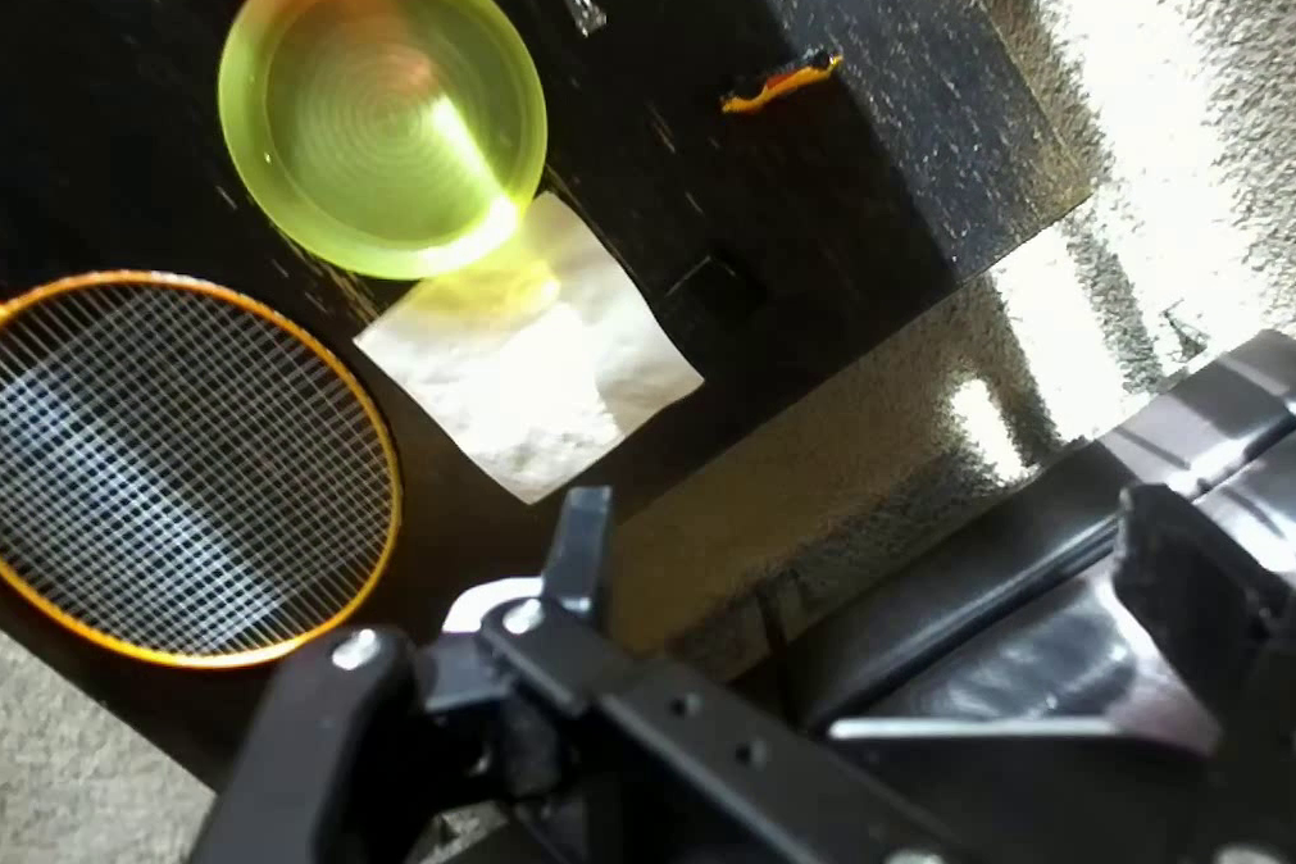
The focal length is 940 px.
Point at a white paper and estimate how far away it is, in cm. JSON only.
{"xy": [532, 377], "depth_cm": 62.7}
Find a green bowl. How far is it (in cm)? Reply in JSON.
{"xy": [382, 108], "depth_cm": 55.6}
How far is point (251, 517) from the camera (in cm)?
66.4
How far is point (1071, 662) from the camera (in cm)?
78.3
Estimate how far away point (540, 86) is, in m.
0.554
